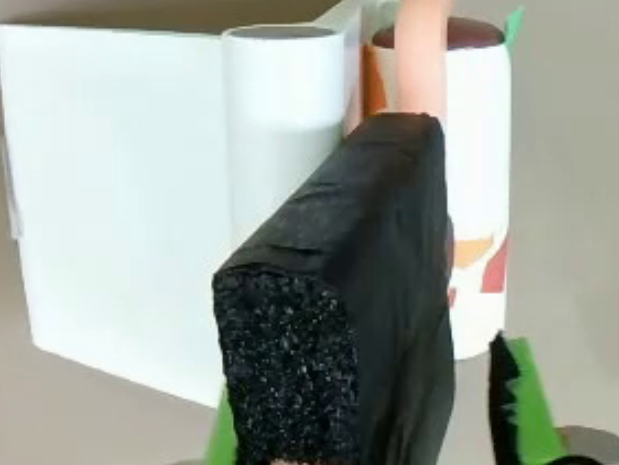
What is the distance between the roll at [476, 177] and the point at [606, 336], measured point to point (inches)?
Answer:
~7.7 in
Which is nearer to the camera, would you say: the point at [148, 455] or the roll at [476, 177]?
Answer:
the roll at [476, 177]
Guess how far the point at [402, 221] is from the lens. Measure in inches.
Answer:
~4.9 in
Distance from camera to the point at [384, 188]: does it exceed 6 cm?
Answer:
yes
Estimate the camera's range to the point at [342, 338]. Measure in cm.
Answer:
~9.9 cm
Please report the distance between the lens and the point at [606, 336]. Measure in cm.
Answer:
~37.0 cm
